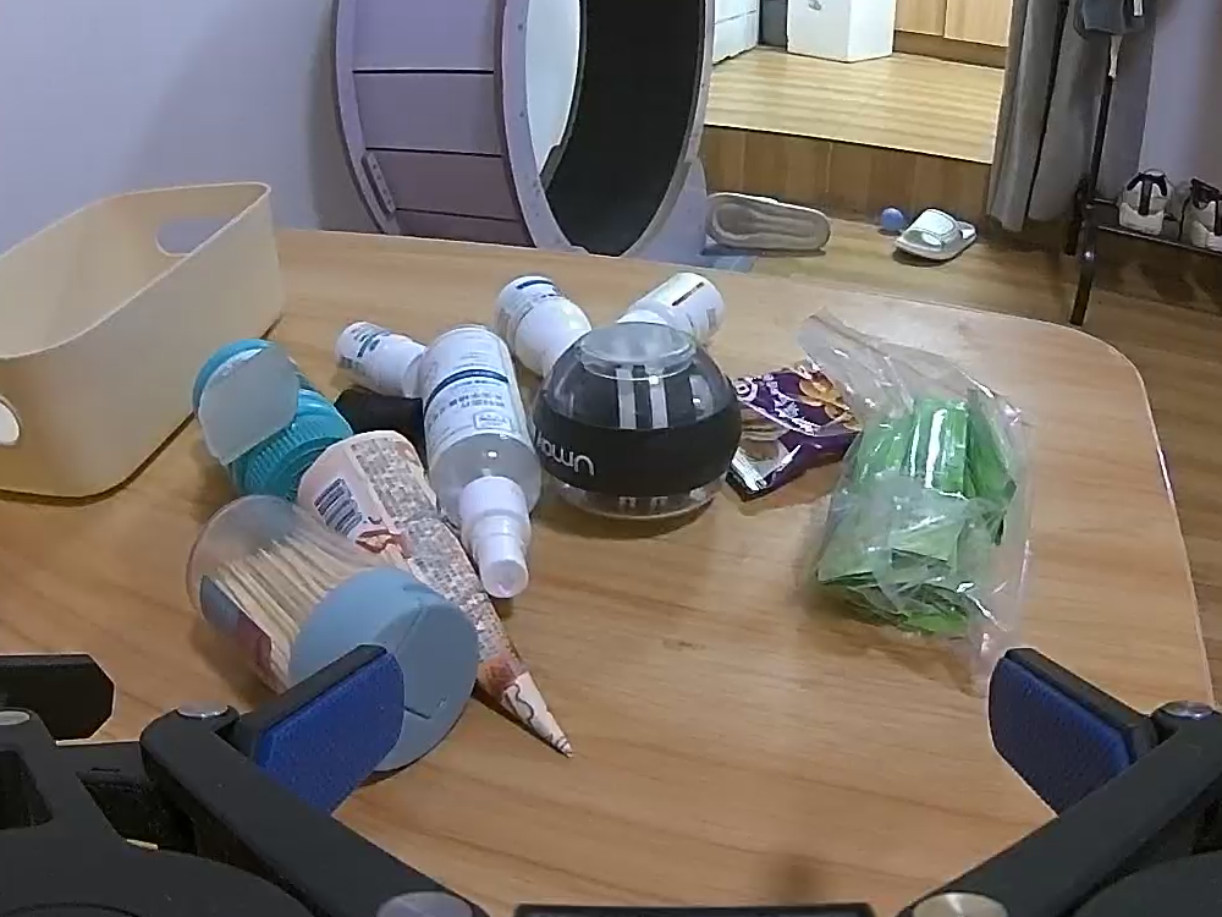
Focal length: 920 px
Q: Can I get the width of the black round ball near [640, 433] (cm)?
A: 6.9 cm.
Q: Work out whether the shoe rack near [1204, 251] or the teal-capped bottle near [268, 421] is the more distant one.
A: The shoe rack.
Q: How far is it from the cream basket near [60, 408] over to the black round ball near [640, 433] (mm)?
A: 223 mm.
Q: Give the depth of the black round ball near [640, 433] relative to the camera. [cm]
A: 28.8 cm.
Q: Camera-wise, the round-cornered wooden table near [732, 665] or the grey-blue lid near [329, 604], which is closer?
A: The grey-blue lid.
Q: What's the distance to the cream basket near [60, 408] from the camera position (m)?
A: 0.286 m.
